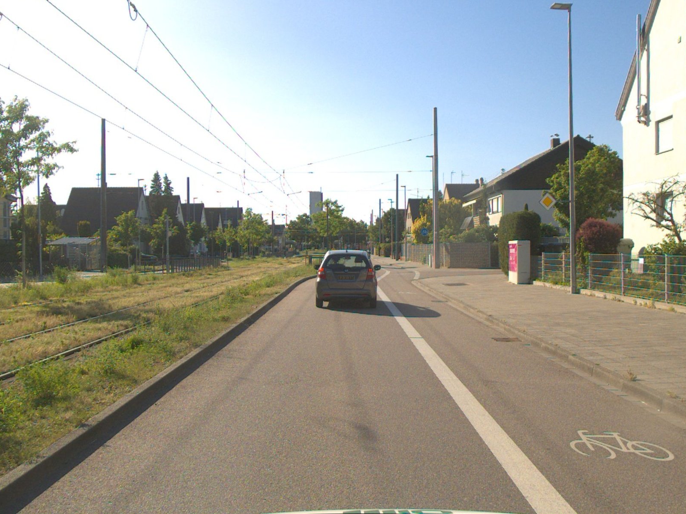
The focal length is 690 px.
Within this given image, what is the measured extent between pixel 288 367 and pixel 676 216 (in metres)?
17.1

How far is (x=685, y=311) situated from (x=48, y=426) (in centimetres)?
1325

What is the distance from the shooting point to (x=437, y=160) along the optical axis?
54311 millimetres

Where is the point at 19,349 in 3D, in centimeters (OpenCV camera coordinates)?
(-494, 135, 1073)

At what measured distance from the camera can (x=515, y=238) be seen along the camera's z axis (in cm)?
2883

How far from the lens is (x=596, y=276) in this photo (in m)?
21.4

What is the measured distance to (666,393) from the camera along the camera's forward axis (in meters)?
7.25

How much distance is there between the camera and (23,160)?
2212cm

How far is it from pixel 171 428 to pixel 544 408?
3712 millimetres

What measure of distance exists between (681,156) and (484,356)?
18923mm

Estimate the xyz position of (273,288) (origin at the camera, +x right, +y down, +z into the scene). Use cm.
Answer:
(-259, 114, 2605)

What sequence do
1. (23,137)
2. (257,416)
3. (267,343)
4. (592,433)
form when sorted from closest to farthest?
(592,433), (257,416), (267,343), (23,137)

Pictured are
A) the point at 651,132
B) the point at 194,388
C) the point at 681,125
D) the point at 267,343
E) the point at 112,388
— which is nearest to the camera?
the point at 112,388

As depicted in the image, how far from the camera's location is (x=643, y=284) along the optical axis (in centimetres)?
1915

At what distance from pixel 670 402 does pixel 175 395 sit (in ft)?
17.2

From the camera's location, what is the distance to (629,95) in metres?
30.1

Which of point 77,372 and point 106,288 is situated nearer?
point 77,372

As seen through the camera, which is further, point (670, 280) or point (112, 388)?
point (670, 280)

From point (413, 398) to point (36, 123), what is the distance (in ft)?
63.9

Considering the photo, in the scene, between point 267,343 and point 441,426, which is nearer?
point 441,426

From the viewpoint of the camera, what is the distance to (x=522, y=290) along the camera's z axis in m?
23.3

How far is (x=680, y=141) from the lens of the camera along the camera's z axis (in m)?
25.6

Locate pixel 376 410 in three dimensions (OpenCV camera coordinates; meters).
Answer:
(0.34, 1.49, 7.03)
